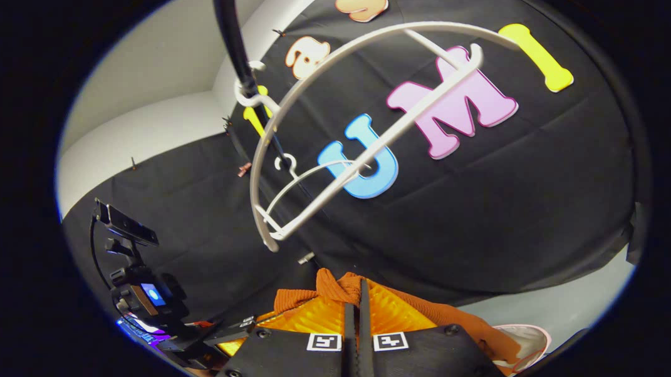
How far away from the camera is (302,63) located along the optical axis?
72.8cm

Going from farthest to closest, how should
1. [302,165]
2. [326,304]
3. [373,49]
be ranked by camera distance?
1. [302,165]
2. [373,49]
3. [326,304]

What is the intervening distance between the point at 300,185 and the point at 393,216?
514 mm

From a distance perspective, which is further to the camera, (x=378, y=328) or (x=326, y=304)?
(x=326, y=304)

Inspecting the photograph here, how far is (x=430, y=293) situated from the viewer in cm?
81.7

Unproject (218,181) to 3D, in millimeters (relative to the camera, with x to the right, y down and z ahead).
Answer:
(-748, -45, 1131)

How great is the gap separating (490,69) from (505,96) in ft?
0.334

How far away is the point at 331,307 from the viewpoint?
0.323 ft

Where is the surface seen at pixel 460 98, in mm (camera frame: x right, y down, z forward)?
(350, -294, 437)

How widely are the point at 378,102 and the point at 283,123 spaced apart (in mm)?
499

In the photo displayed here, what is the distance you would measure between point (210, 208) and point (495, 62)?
1492 mm

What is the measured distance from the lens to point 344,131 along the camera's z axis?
2.388 ft

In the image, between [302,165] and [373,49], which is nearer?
[373,49]

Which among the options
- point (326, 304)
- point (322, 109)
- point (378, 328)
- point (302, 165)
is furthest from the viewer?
point (302, 165)

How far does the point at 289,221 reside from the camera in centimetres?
113.3

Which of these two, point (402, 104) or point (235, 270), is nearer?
point (402, 104)

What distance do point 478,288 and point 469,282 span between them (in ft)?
0.275

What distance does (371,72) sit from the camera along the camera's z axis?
0.582 m

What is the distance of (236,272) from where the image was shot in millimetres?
938

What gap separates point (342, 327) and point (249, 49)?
1543 mm

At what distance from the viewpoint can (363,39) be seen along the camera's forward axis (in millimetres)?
110

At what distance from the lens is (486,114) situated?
0.409 metres

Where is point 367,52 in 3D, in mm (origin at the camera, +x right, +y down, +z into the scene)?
(99, -548, 555)
